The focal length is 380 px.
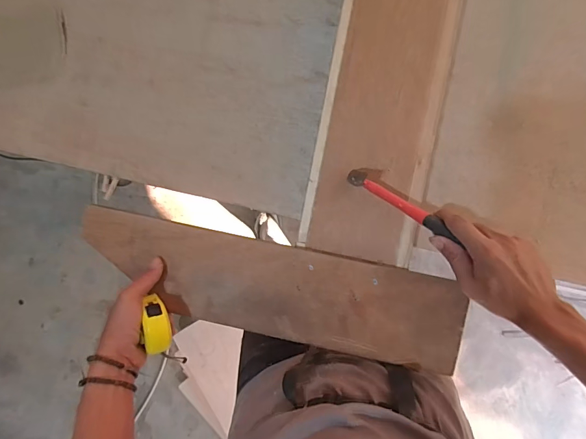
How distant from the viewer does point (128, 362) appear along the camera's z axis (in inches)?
16.98

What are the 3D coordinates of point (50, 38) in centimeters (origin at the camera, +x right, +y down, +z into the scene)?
(-39.4, -29.5, 61.2)

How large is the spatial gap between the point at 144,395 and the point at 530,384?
5.042 ft

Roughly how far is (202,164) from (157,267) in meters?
0.185

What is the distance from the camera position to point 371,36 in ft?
1.570

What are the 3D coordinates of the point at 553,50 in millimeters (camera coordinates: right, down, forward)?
(347, -225, 500)

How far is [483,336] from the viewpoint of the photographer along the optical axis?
129.9cm

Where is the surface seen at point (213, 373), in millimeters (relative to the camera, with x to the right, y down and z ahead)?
(-311, 603, 1467)

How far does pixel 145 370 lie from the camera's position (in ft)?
5.274

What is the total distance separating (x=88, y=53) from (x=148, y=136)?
16.7cm

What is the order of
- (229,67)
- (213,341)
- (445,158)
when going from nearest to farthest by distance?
1. (445,158)
2. (229,67)
3. (213,341)

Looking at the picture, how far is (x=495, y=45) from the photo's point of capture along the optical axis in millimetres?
509

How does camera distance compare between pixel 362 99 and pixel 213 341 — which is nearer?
pixel 362 99

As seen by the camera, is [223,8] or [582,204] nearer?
[582,204]

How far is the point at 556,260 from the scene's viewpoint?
504 millimetres

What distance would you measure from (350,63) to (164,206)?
1.255 meters

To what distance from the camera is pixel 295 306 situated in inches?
19.38

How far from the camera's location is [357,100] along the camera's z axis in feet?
1.581

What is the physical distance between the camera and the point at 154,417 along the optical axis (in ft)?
5.546

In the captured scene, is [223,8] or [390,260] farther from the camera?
[223,8]

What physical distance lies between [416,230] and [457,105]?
0.184m

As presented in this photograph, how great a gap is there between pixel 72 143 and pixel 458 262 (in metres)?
0.612

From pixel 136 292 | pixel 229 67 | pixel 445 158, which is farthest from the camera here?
pixel 229 67
